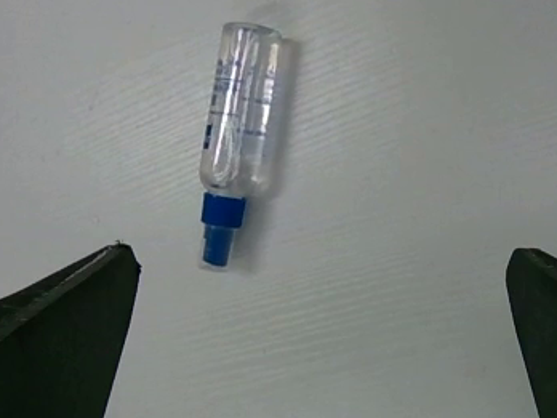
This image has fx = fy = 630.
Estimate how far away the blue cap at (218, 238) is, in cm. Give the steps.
True size ≈ 3.8 cm
Opposite edges: (215, 266), (225, 195)
Size in the image = √((225 − 215)² + (266 − 195)²) = 72 px
Depth = focal length × true size / size in the image = 630 × 3.8 / 72 = 33.2 cm
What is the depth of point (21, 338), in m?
0.096
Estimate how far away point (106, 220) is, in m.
0.380
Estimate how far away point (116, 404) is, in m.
0.373
